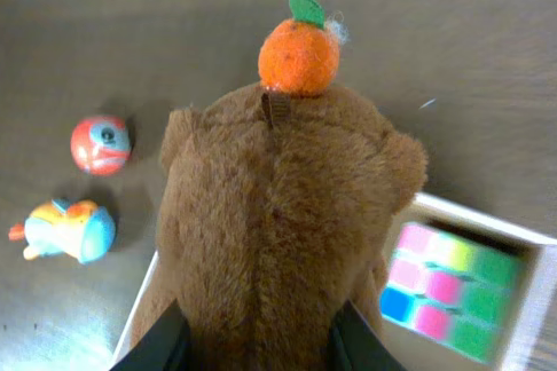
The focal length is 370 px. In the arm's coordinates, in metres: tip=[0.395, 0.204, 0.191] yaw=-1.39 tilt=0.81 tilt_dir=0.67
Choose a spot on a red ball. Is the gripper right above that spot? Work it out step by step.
Red ball: at (99, 142)
Where the gripper would land: (373, 278)
Gap right in the picture ~ -0.244 m
Gap up in the picture ~ 0.124 m
Picture right, in the arm's axes = (cos(yaw), sin(yaw)) = (cos(-1.39), sin(-1.39)) = (0.180, -0.984)
Picture up, in the arm's axes = (-sin(yaw), cos(yaw)) = (0.984, 0.180)
Move = gap right * picture right + gap up * picture up = -0.244 * (0.180, -0.984) + 0.124 * (0.984, 0.180) = (0.078, 0.262) m
Target = tip + move = (0.395, 0.204) + (0.078, 0.262) = (0.473, 0.466) m
Distance to move = sqrt(0.078**2 + 0.262**2) = 0.273 m
Lined up (within 0.02 m)? 0.273 >= 0.02, so no
